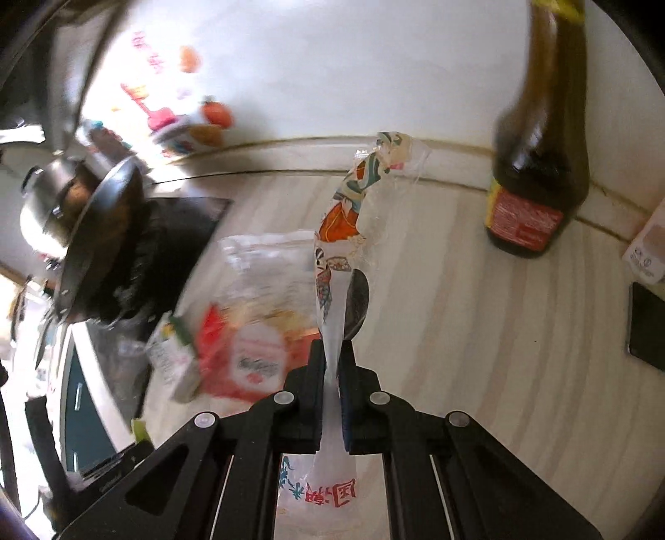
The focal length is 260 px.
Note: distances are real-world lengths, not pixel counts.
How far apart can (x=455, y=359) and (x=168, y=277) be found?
387 mm

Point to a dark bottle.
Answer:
(540, 166)

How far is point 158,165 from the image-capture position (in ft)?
1.590

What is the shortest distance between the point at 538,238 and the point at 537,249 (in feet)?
0.050

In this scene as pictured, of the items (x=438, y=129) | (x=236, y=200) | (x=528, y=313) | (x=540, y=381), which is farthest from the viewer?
(x=236, y=200)

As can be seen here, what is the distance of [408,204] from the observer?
0.820 feet

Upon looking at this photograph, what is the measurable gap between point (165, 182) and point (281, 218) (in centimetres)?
47.6

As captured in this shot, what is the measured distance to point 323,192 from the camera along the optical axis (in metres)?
0.300

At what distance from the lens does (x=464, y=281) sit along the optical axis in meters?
0.201

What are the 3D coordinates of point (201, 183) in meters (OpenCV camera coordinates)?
(-0.253, -0.194, 0.434)

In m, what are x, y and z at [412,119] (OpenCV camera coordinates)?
(0.079, -0.157, 0.204)

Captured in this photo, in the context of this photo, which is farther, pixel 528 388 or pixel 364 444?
pixel 528 388

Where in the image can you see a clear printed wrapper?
(349, 224)

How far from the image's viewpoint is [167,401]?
0.250 meters

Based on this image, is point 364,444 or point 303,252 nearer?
point 364,444

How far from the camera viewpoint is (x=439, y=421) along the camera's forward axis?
0.218 feet

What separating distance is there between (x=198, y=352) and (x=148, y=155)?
0.506m

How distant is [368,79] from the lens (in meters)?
0.179

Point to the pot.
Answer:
(92,233)

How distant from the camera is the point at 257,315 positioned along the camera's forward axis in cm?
23.8
